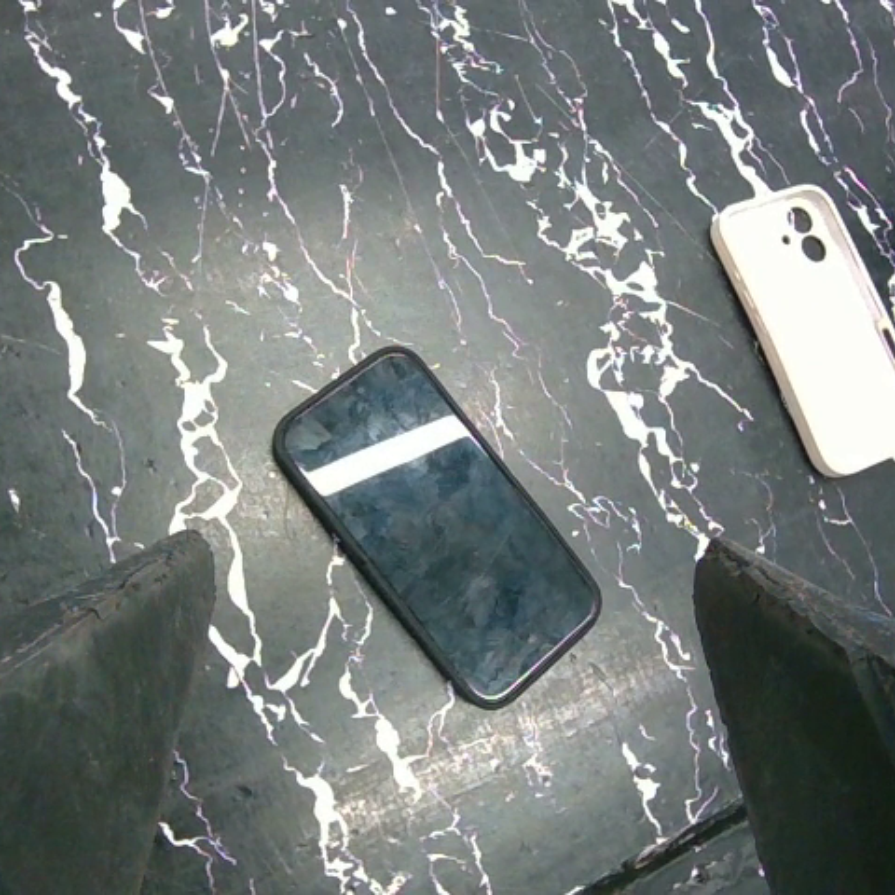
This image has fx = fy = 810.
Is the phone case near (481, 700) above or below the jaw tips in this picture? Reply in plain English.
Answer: In the picture, the phone case near (481, 700) is below the jaw tips.
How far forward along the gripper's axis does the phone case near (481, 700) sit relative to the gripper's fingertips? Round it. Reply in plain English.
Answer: The axial distance from the jaws to the phone case near (481, 700) is 5 cm.
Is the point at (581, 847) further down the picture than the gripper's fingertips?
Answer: Yes.
